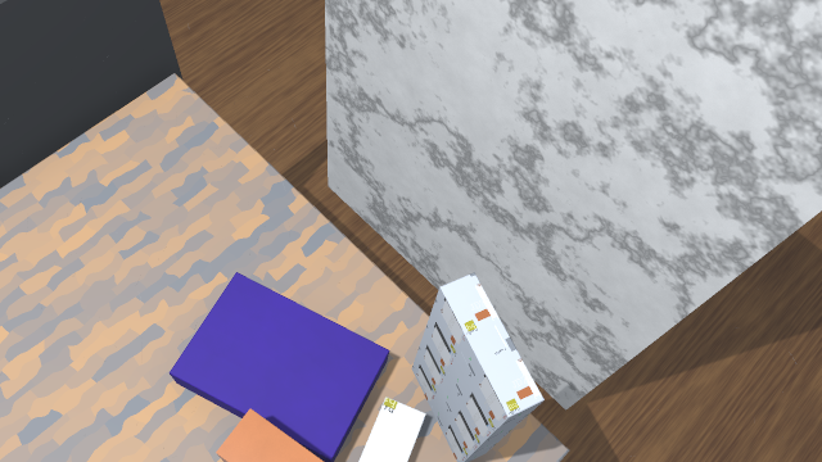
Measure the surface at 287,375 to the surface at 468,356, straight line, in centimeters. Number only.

24.8

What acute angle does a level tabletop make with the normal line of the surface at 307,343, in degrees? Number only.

90

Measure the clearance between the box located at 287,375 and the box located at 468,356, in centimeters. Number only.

2.9

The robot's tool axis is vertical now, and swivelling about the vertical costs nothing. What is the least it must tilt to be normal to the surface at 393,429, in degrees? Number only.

0

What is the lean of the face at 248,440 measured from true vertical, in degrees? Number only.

90

